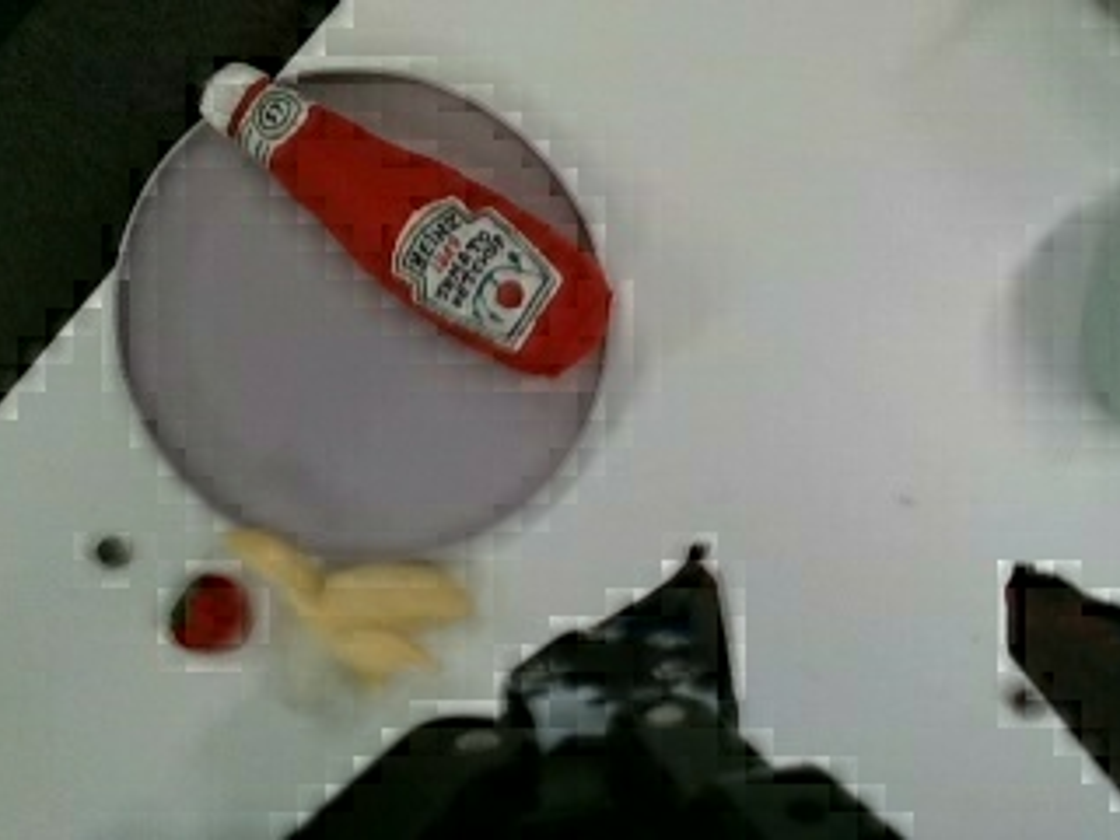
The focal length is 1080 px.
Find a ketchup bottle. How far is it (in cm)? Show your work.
Pixel: (481, 267)
Edges: (367, 269), (436, 163)
Size in pixels = √((436 − 367)² + (269 − 163)²) = 126 px
Real size ≈ 6.0 cm
Depth = focal length × real size ÷ size in pixels = 1080 × 6.0 ÷ 126 = 51.4 cm
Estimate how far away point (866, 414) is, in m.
0.573
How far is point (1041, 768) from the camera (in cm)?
56.9
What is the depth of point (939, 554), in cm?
57.3
